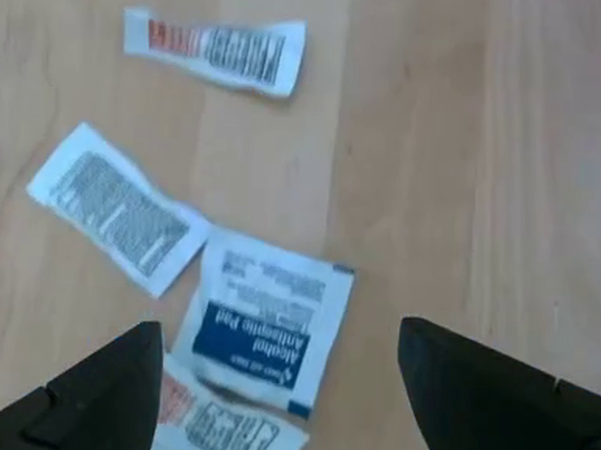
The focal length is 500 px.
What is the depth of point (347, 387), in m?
0.16
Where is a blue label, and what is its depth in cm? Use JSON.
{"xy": [263, 349], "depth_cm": 16.0}
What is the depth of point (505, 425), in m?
0.07
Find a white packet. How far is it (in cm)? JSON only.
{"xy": [243, 56], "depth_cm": 17.4}
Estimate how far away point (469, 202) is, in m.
0.16
